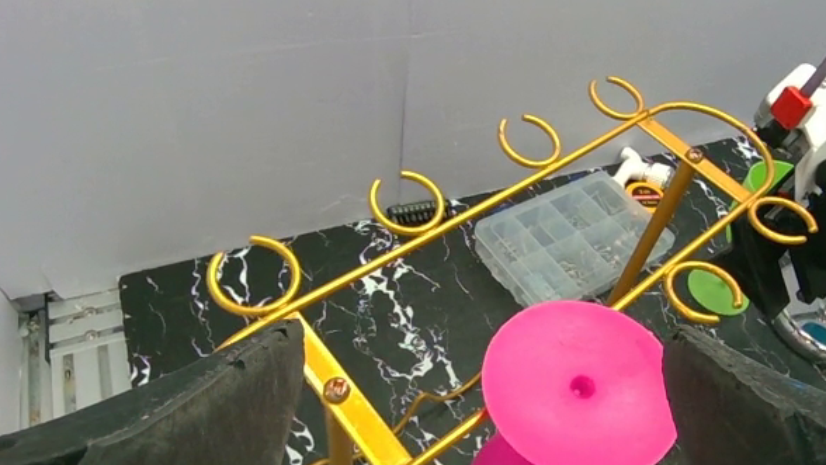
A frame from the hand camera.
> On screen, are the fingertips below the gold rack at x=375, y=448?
no
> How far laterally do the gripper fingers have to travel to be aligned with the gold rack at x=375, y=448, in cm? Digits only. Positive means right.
-3.8
